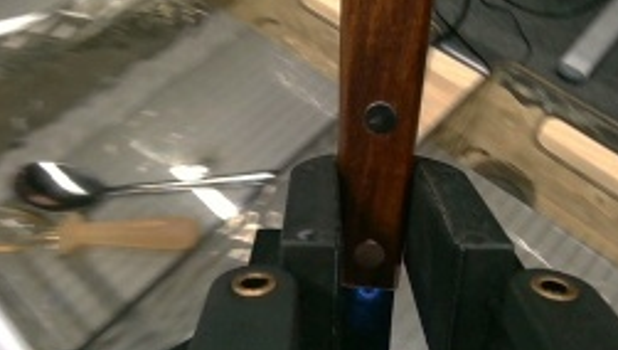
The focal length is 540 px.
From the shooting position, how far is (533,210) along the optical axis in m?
0.326

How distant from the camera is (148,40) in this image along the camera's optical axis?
403 millimetres

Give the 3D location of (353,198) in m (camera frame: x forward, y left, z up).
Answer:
(0.090, -0.008, -0.004)

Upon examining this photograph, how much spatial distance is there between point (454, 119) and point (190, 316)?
19.0 cm

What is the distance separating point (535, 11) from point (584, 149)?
4.384ft

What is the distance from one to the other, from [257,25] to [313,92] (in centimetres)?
8.2

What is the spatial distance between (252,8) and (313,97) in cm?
10.2

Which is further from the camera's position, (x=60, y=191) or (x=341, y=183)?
(x=60, y=191)

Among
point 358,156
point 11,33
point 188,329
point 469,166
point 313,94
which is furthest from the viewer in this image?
point 11,33

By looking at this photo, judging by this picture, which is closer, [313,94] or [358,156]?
[358,156]

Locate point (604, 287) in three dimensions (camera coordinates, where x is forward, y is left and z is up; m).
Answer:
(0.298, -0.166, -0.063)

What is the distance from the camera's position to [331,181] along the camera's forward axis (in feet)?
0.289

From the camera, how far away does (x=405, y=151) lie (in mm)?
87

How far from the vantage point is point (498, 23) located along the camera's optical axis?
144.2cm

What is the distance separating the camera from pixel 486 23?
1.444 metres

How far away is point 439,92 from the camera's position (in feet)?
1.265

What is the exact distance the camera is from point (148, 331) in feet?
0.932

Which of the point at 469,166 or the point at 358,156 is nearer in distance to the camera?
the point at 358,156

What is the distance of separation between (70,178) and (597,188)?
0.311 meters

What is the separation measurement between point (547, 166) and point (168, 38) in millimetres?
282

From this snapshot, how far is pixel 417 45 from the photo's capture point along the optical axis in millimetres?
80

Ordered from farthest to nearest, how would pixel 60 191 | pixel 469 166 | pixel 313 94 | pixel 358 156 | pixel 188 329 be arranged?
pixel 313 94 > pixel 469 166 > pixel 60 191 > pixel 188 329 > pixel 358 156

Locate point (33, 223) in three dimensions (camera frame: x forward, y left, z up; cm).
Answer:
(31.7, 16.1, -2.8)
